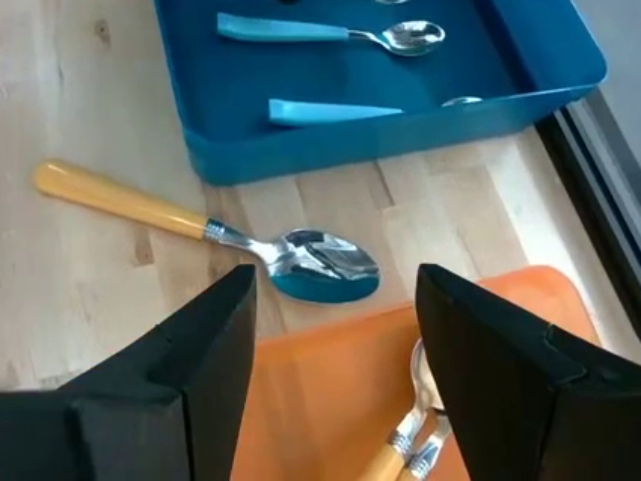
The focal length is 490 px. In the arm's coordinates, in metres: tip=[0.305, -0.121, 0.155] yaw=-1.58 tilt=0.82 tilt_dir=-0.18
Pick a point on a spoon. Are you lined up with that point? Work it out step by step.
Spoon: at (323, 270)
Spot straight below the gripper: (268, 373)
Gap right in the image ~ 0.026 m
Gap up in the image ~ 0.050 m
Image right, in the arm's axes = (cos(yaw), sin(yaw)) = (cos(-1.58), sin(-1.58)) = (-0.009, -1.000)
Image up, in the arm's axes = (-sin(yaw), cos(yaw)) = (1.000, -0.009)
Move = gap right * image right + gap up * image up = 0.026 * (-0.009, -1.000) + 0.050 * (1.000, -0.009) = (0.050, -0.026) m
Target = tip + move = (0.305, -0.121) + (0.050, -0.026) = (0.355, -0.147) m
Length of the move = sqrt(0.050**2 + (-0.026)**2) = 0.056 m
Lined up (within 0.02 m)? 0.056 >= 0.02, so no
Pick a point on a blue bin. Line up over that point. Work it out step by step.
Blue bin: at (518, 58)
Spot straight below the gripper: (268, 373)
Gap right in the image ~ 0.171 m
Gap up in the image ~ 0.216 m
Image right, in the arm's axes = (cos(yaw), sin(yaw)) = (cos(-1.58), sin(-1.58)) = (-0.009, -1.000)
Image up, in the arm's axes = (-sin(yaw), cos(yaw)) = (1.000, -0.009)
Move = gap right * image right + gap up * image up = 0.171 * (-0.009, -1.000) + 0.216 * (1.000, -0.009) = (0.214, -0.173) m
Target = tip + move = (0.305, -0.121) + (0.214, -0.173) = (0.519, -0.294) m
Length of the move = sqrt(0.214**2 + (-0.173)**2) = 0.275 m
Lined up before moving (within 0.02 m)? 0.275 >= 0.02, so no
